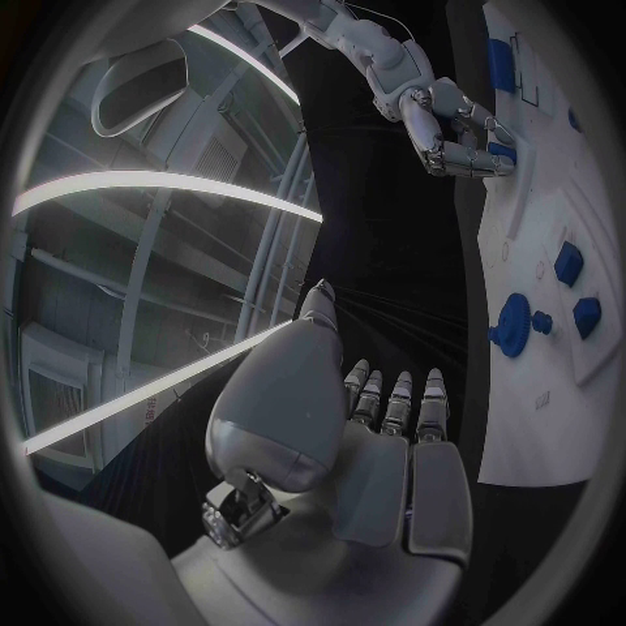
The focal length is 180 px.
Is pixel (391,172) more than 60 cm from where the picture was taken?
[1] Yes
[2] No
1
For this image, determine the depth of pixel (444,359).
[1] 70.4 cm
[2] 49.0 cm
1
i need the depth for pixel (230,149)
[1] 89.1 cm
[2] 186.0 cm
2
